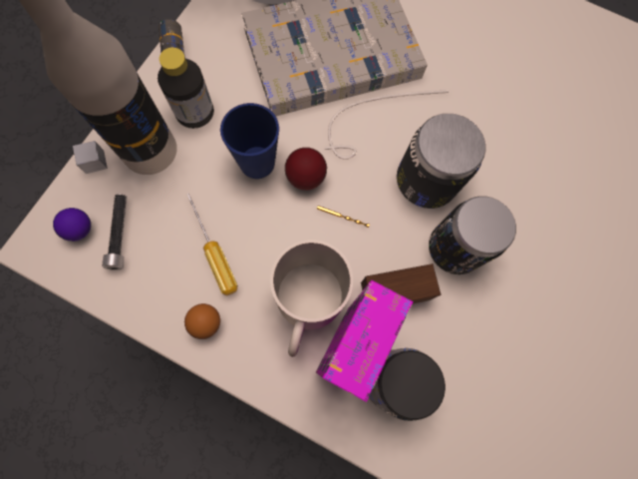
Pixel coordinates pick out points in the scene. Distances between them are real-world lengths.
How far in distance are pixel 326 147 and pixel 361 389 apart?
1.214 ft

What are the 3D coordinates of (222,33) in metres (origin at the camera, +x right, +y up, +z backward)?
(-0.147, 0.314, -0.666)

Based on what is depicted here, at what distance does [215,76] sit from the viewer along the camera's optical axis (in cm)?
64.5

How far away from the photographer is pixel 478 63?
0.668 m

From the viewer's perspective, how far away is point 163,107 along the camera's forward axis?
2.061 feet

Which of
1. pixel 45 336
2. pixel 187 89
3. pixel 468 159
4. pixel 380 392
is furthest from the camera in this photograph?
pixel 45 336

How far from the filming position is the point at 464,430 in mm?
525

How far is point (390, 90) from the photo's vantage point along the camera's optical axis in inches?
25.57

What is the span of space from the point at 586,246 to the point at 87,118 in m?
0.641

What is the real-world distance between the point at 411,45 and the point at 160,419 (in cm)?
100.1

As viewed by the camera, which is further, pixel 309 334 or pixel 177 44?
pixel 177 44

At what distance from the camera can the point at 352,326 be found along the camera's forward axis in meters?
0.355

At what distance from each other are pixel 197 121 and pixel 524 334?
520 millimetres

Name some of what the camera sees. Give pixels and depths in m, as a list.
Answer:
- ball [72, 224]: 0.536 m
- block [409, 282]: 0.522 m
- book [331, 50]: 0.628 m
- jar [441, 160]: 0.502 m

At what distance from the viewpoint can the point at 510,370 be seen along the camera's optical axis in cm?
54.6

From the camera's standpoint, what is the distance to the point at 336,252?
469mm

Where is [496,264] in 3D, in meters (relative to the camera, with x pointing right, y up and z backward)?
(0.238, -0.034, -0.582)

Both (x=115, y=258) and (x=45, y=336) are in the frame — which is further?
(x=45, y=336)
